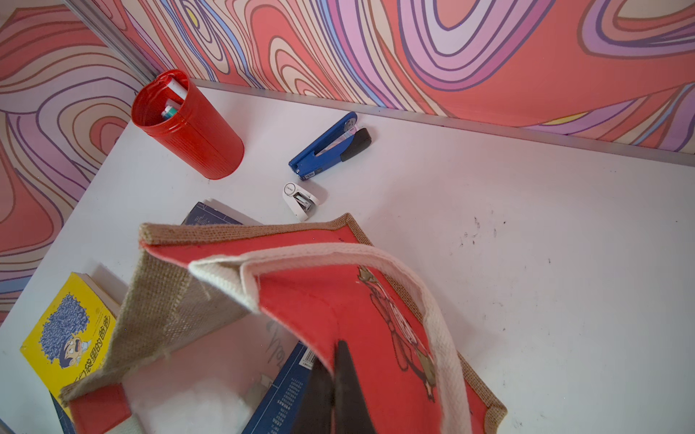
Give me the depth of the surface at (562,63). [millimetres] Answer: About 333 millimeters.
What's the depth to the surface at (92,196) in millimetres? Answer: About 553 millimeters.
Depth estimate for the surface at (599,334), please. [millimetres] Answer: About 307 millimeters.
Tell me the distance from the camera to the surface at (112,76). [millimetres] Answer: About 610 millimeters.
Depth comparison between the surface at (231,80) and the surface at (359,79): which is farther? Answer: The surface at (231,80).
